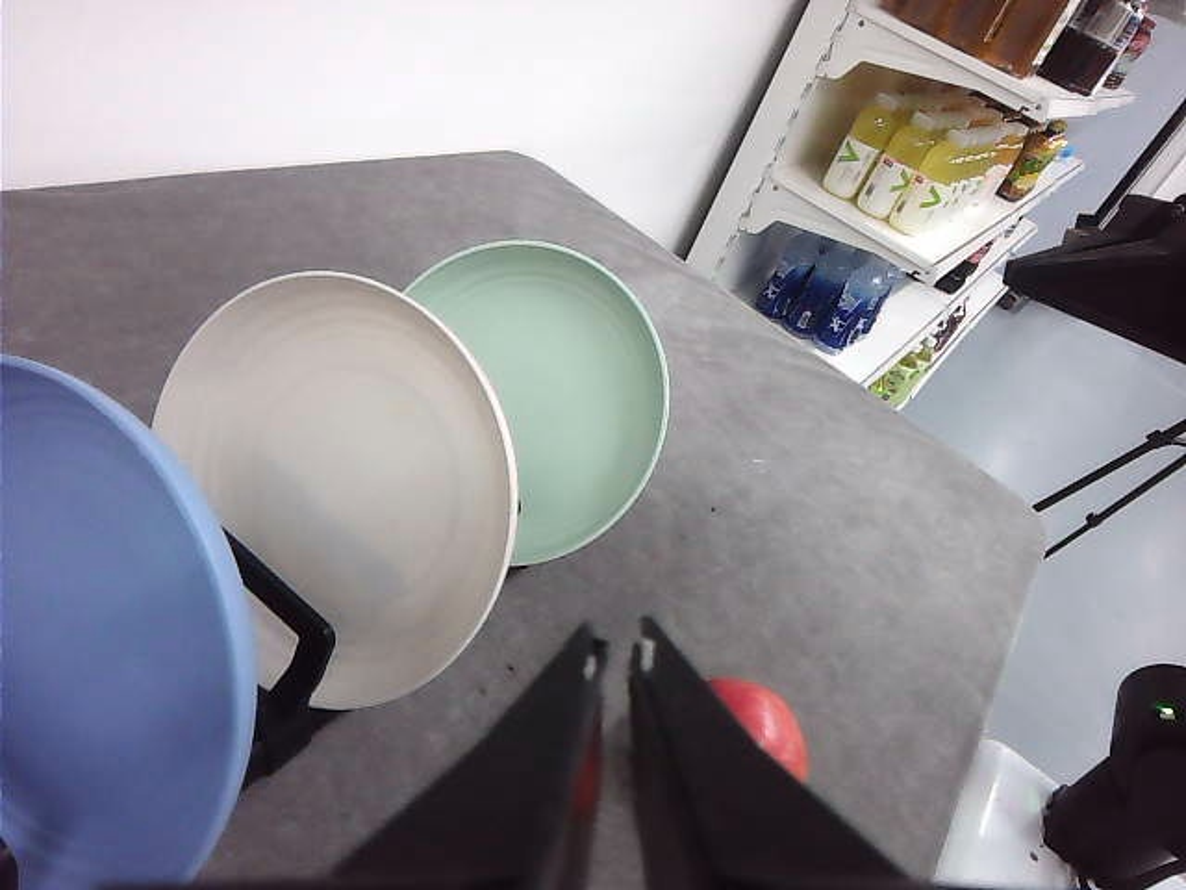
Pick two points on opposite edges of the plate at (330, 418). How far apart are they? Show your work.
Real size ~ 20.0 cm
Edge pixels: (254, 288), (461, 648)
Apparent size = sqrt((461 - 254)**2 + (648 - 288)**2) = 415 px
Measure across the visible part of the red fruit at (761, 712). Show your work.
Real size ~ 5.9 cm
Edge pixels: (728, 679), (808, 759)
Apparent size = sqrt((808 - 728)**2 + (759 - 679)**2) = 113 px
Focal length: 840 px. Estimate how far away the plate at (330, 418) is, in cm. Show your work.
Distance = focal length * real size / apparent size = 840 * 20.0 / 415 = 40.5 cm
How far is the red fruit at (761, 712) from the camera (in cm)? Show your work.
Distance = focal length * real size / apparent size = 840 * 5.9 / 113 = 43.9 cm
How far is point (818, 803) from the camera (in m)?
0.077
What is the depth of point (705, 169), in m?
1.655
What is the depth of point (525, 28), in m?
0.998
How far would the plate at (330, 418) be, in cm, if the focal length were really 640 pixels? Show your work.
Distance = focal length * real size / apparent size = 640 * 20.0 / 415 = 30.8 cm
